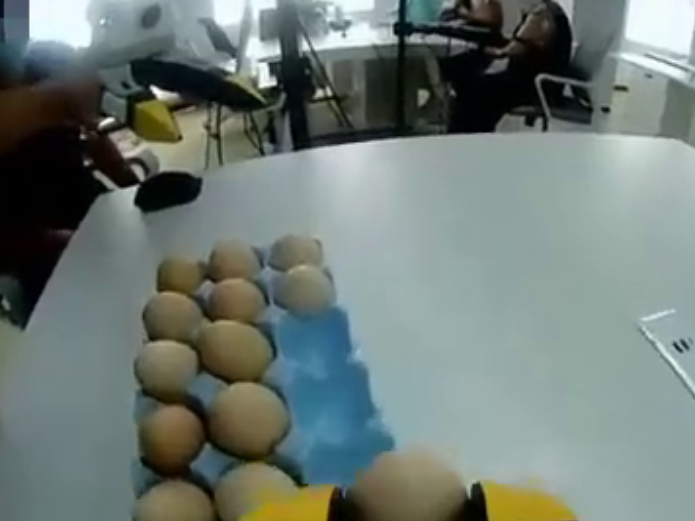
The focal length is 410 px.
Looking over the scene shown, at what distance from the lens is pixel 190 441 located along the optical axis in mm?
188

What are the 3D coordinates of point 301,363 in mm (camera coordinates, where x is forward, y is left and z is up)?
(242, 29, -62)

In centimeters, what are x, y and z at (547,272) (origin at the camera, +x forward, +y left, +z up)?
(34.1, -18.0, -0.9)

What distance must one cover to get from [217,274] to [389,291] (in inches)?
5.47

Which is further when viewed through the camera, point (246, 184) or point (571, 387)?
point (246, 184)

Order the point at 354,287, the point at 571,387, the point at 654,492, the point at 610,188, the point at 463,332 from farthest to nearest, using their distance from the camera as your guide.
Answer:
the point at 610,188 > the point at 354,287 > the point at 463,332 > the point at 571,387 > the point at 654,492

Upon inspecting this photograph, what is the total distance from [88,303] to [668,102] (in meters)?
3.22

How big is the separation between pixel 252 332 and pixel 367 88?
259.2 centimetres

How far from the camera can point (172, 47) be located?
33.2 centimetres

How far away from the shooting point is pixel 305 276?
0.28 m

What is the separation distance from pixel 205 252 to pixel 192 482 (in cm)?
26.9

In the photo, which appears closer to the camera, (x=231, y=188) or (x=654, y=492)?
(x=654, y=492)

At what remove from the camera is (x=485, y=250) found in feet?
1.23

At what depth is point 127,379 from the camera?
0.28m

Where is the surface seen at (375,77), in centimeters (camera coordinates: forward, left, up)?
(244.3, -14.8, 117.6)

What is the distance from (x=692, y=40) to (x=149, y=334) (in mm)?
5938

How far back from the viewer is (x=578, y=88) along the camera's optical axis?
170.3cm

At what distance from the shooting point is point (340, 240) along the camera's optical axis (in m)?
0.40

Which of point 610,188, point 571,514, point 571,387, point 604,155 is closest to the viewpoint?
point 571,514

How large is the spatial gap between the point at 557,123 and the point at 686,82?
1450 mm

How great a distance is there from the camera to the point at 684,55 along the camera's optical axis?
3.31 m

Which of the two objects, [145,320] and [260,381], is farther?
[145,320]

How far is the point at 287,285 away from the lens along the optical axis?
0.902 feet
